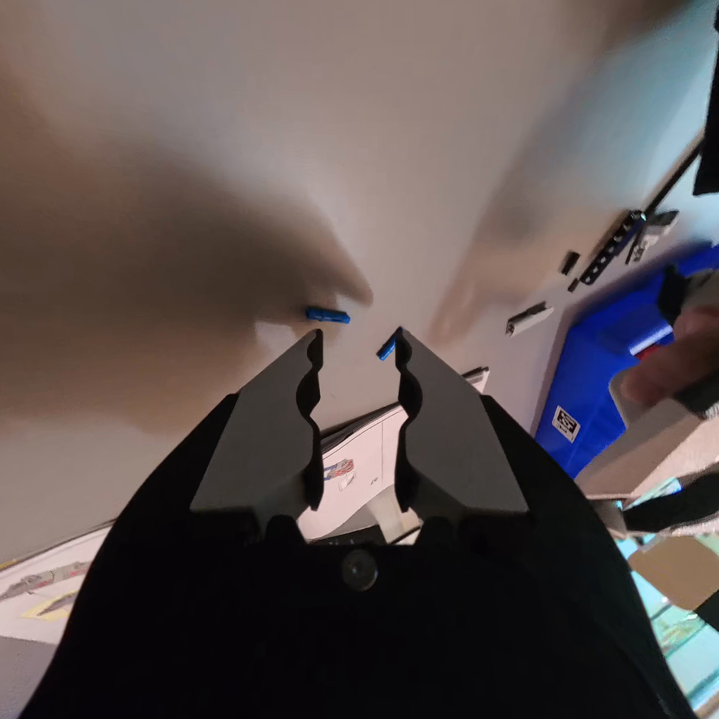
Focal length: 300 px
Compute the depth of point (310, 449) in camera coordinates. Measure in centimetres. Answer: Maybe 7.5 centimetres.
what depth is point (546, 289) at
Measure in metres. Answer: I'd say 0.228 metres.
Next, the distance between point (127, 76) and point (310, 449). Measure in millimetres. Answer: Around 114 millimetres, point to point.
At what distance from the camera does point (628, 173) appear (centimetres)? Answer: About 19.0 centimetres.
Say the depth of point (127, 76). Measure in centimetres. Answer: Maybe 8.4 centimetres.
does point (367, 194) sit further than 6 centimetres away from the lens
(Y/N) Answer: Y
